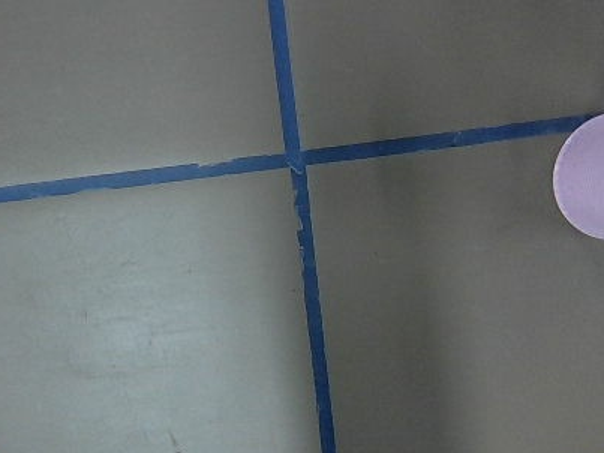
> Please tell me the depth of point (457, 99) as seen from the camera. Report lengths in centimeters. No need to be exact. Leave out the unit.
46
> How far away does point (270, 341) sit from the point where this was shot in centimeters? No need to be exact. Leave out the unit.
48
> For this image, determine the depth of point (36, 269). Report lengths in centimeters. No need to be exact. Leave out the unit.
46
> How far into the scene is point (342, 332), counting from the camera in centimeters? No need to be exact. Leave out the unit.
48
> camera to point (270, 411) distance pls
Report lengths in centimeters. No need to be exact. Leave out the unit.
48
